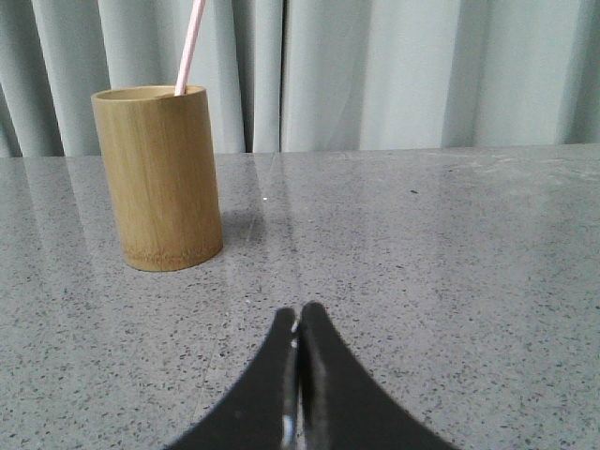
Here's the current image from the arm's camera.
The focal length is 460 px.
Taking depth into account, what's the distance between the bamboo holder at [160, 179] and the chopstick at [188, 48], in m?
about 0.12 m
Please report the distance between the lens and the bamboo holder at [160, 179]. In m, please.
about 0.32 m
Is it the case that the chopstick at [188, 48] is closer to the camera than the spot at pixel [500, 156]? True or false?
true
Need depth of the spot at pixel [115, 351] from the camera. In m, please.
about 0.27 m
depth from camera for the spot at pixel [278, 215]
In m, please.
about 0.45 m
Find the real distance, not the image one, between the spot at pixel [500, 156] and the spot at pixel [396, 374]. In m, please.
about 0.47 m
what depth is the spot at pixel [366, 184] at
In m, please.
about 0.54 m
